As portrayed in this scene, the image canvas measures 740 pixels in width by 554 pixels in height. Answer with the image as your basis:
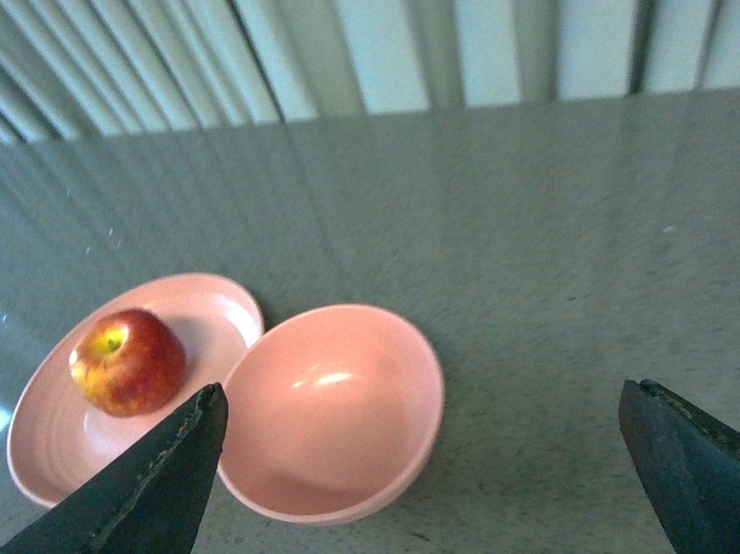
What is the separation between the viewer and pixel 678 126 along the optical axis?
1.467 ft

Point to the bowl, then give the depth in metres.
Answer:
(333, 413), 0.320 metres

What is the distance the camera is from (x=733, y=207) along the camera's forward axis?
1.210ft

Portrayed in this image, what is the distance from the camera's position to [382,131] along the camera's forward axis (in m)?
0.572

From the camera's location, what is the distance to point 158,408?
1.164 ft

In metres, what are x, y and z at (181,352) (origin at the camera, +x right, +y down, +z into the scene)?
(-0.145, 0.058, 0.369)

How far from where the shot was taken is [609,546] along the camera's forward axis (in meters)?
0.238

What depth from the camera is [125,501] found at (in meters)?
0.066

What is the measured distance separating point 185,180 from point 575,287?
18.91 inches

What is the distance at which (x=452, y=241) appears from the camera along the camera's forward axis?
0.418 m

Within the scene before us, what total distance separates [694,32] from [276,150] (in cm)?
45.2

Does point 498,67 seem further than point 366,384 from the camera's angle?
Yes

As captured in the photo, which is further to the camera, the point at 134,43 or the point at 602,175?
the point at 134,43

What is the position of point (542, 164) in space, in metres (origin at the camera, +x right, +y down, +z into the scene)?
(0.163, -0.106, 0.459)

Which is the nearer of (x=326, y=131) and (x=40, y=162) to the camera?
(x=326, y=131)

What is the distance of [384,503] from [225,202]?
1.354 ft

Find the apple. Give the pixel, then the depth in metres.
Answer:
[126, 361], 0.329 metres

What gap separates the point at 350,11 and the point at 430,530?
19.80 inches

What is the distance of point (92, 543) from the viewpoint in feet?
0.194
